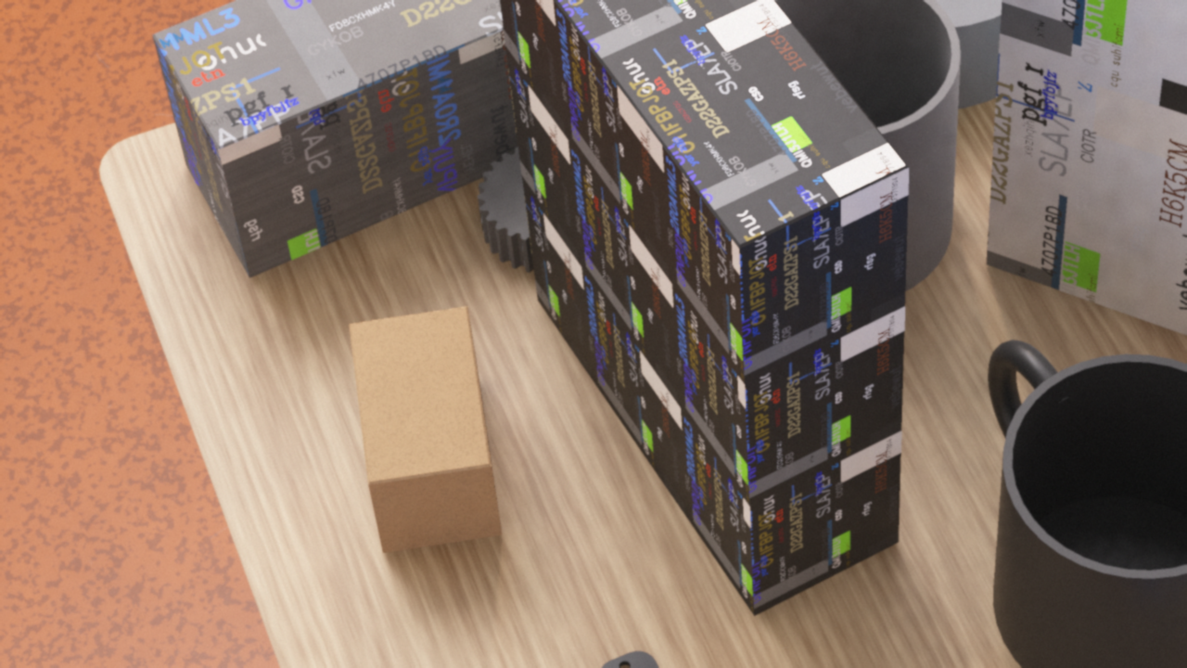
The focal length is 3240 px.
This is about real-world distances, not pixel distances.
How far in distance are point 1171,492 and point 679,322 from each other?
0.652 ft

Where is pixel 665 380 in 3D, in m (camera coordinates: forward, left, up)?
(1.090, -0.024, -0.016)

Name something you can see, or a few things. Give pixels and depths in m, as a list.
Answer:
- box [424, 430]: 1.119 m

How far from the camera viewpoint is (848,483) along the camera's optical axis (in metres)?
1.084

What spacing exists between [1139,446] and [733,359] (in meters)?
0.179

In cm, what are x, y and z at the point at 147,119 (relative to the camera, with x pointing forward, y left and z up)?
(218.9, 30.1, 14.5)

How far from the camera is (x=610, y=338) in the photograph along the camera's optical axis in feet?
3.710

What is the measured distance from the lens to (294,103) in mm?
1167

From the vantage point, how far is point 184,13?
7.360ft

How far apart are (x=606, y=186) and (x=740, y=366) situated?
87 mm

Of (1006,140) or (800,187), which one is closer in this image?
(800,187)

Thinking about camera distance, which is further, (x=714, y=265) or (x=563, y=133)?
(x=563, y=133)

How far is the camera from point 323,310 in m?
1.209

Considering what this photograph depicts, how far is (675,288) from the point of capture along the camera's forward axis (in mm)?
1029

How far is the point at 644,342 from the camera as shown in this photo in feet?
3.583

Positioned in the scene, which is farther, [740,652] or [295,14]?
[295,14]

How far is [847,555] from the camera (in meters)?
1.120

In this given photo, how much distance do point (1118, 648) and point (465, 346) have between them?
0.825 ft
